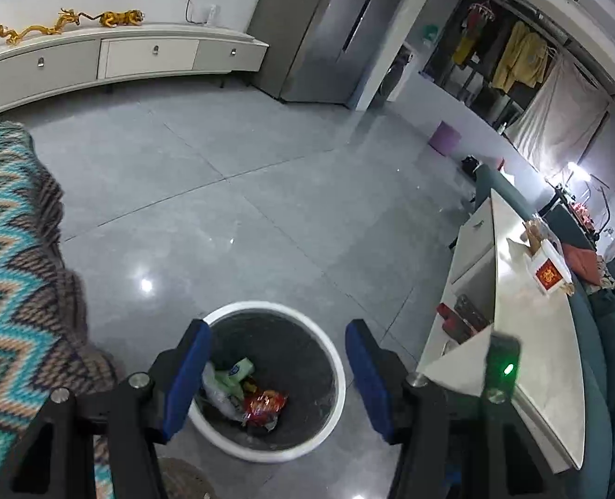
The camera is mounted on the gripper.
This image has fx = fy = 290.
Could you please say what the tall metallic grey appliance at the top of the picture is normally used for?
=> Keeping food cold.
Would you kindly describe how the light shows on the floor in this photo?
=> Bright reflections on a glossy surface.
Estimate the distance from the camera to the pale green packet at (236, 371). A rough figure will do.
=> 0.49 m
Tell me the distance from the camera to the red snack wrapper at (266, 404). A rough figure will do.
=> 0.47 m
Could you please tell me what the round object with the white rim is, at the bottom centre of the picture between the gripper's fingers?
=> It is a trash bin with some wrappers inside.
